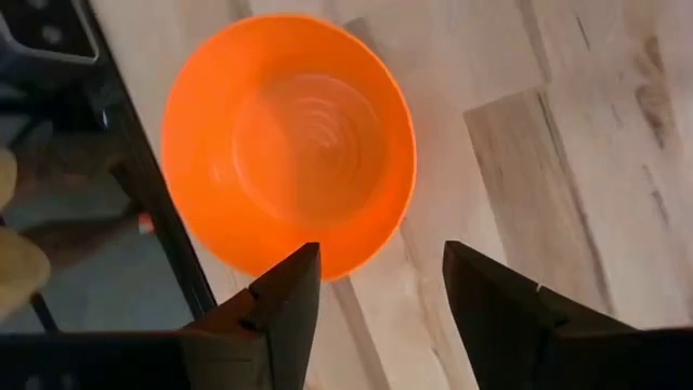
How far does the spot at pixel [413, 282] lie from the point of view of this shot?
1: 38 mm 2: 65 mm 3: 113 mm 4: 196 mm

4

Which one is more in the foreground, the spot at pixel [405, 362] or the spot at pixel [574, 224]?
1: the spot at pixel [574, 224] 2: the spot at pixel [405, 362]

1

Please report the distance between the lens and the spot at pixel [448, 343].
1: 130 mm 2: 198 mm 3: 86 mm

2

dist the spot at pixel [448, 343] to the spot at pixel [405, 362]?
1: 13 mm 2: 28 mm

2

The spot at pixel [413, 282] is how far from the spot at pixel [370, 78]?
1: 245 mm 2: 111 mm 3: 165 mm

2

